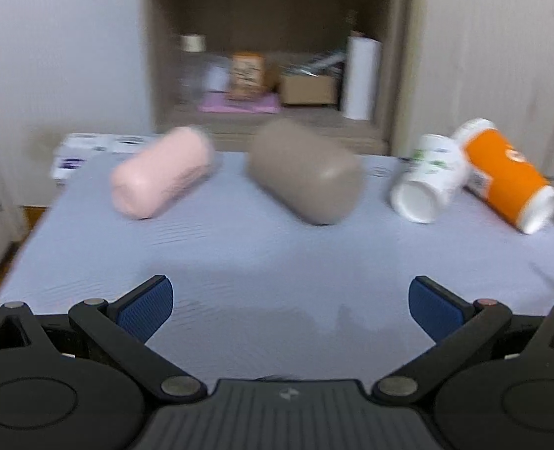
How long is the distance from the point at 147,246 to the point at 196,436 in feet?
0.961

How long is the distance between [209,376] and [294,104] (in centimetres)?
71.2

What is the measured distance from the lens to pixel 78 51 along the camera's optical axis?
0.958 metres

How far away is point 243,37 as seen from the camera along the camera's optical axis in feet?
2.861

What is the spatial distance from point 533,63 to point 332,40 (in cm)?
51.5

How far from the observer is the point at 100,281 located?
0.285 metres

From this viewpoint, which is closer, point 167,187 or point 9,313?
point 9,313

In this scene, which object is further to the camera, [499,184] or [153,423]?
[499,184]

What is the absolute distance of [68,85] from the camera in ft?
3.371

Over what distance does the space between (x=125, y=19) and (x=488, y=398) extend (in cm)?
116.7

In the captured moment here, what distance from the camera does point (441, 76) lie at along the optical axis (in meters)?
0.591

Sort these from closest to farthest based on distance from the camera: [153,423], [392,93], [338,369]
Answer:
[153,423]
[338,369]
[392,93]

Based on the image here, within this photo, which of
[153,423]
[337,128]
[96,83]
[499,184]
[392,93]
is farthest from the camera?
[96,83]

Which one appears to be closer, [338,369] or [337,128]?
[338,369]

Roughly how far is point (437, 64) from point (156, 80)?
0.555 metres

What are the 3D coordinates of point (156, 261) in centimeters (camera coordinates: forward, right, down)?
(30.9, -10.5, 3.2)

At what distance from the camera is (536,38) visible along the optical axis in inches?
20.34

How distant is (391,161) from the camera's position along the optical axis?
463 millimetres

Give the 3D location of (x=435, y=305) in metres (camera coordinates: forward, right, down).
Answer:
(0.118, 0.055, 0.029)

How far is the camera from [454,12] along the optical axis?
20.20 inches

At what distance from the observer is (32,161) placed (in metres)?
1.202

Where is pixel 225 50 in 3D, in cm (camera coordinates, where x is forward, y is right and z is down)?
(89.1, -13.9, -45.8)

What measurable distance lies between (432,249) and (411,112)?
0.405m
